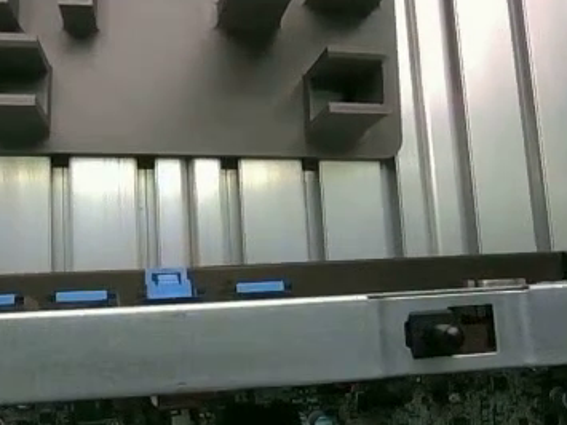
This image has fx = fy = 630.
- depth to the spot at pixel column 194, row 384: 11.9 centimetres.
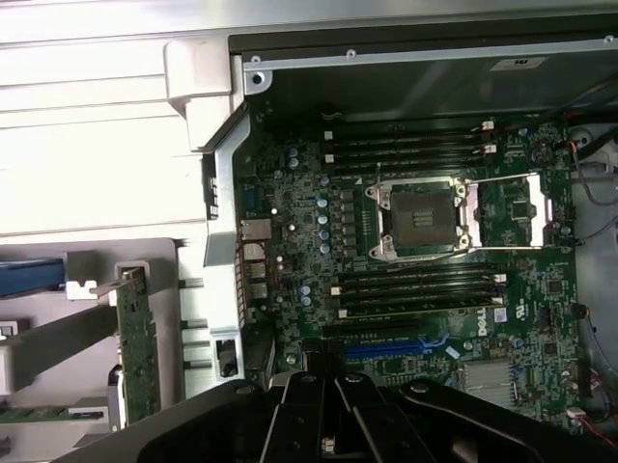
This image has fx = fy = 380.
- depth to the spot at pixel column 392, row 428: 8.0 centimetres.
